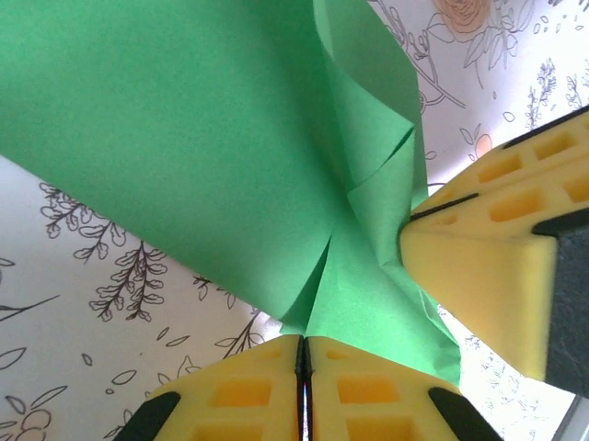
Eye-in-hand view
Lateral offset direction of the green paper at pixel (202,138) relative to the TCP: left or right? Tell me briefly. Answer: Left, as far as I can tell.
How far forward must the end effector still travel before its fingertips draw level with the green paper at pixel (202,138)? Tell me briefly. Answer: 2.0 centimeters from the fingertips.
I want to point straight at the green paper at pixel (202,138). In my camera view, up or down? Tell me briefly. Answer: Needs to go up.
